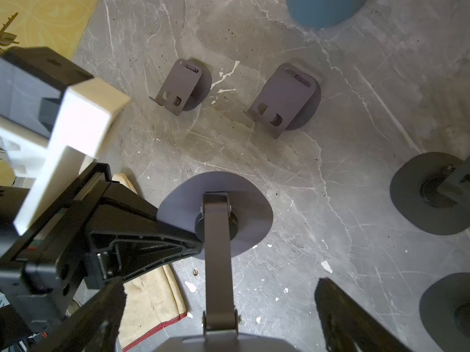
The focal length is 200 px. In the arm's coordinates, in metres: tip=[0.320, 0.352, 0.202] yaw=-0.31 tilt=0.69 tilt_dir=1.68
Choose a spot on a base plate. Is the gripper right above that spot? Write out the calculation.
Base plate: at (448, 220)
Spot straight below the gripper: (218, 290)
Offset right in the picture ≈ 0.203 m
Offset up in the picture ≈ 0.028 m
Picture right, in the arm's axes = (cos(yaw), sin(yaw)) = (cos(-0.31), sin(-0.31)) = (0.952, -0.305)
Picture up, in the arm's axes = (-sin(yaw), cos(yaw)) = (0.305, 0.952)
Move = offset right × picture right + offset up × picture up = 0.203 × (0.952, -0.305) + 0.028 × (0.305, 0.952) = (0.202, -0.035) m
Goal = tip + move = (0.320, 0.352) + (0.202, -0.035) = (0.522, 0.317) m
Length of the move = √(0.202² + (-0.035)²) = 0.205 m
Lined up (within 0.02 m)? 0.205 ≥ 0.02, so no
